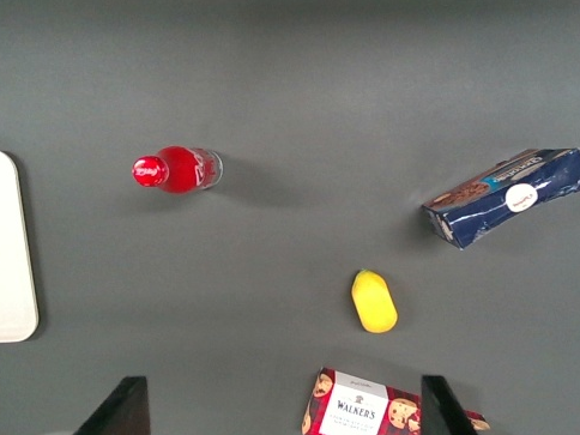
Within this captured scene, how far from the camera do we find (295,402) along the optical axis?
63.3 centimetres

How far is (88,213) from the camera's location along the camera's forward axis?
0.62 metres

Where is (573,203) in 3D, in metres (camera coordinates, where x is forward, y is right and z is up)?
(0.577, 0.365, 0.019)

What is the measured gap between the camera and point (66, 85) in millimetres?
600

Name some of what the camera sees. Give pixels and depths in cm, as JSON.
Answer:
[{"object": "cookie box", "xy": [387, 420], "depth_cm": 57.1}]

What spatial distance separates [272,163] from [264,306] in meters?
0.19

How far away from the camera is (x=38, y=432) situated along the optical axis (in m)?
0.66

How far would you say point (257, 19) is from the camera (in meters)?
0.57

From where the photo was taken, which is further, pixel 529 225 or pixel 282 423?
pixel 282 423

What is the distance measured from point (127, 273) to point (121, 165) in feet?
0.47

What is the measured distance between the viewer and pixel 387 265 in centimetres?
60.2

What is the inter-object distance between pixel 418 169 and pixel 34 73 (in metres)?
0.51

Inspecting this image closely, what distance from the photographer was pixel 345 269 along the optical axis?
1.989ft

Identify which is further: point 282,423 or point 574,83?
point 282,423

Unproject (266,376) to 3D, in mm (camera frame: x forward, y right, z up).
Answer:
(631, -32, -219)

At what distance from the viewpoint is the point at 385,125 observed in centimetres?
58.1

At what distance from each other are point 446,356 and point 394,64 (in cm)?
39.0
